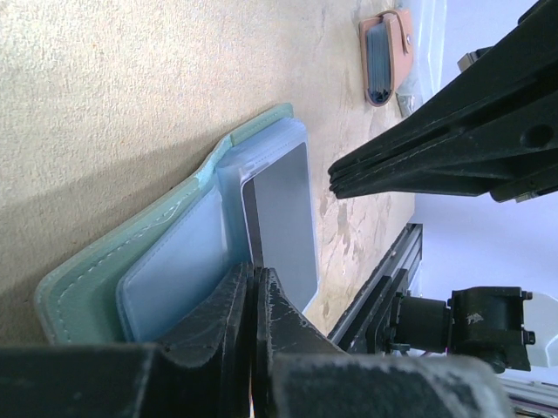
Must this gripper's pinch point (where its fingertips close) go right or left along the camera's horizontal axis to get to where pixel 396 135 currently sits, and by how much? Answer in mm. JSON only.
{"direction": "right", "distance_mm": 59}

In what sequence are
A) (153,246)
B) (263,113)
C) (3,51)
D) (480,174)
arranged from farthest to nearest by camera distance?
1. (263,113)
2. (480,174)
3. (153,246)
4. (3,51)

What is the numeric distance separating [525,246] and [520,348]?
34.4 centimetres

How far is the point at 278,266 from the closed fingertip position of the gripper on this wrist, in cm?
2.0

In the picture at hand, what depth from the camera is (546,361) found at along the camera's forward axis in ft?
1.204

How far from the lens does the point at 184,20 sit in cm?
13.7

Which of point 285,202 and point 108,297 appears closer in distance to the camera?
point 108,297

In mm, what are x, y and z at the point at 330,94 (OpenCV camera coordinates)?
(38, -84, 276)

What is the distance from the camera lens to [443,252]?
2.367 feet

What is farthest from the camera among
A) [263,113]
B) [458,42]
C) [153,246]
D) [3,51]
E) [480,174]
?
[458,42]

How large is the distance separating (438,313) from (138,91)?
0.427 metres

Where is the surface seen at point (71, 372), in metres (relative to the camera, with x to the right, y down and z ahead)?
(-0.018, 0.014, 0.031)

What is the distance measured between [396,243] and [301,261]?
1.294 ft

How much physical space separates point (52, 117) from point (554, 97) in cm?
15.4

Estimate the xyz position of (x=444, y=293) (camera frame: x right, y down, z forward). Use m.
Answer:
(0.323, 0.165, 0.737)

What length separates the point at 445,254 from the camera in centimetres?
72.0

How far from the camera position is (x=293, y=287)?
182 mm

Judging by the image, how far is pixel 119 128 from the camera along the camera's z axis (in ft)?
0.374

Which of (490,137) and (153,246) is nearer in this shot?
(153,246)

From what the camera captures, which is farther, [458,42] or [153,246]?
[458,42]

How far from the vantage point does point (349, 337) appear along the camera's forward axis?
0.343 meters

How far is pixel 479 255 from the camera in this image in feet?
2.272

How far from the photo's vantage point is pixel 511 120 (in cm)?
13.5

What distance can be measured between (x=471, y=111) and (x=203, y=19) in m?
0.109

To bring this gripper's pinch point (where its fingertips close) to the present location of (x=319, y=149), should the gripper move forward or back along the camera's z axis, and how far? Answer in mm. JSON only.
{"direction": "forward", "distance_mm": 113}

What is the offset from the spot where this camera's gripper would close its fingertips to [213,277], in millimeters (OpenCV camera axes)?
(-14, -1, -16)

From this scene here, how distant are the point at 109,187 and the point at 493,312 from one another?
423 millimetres
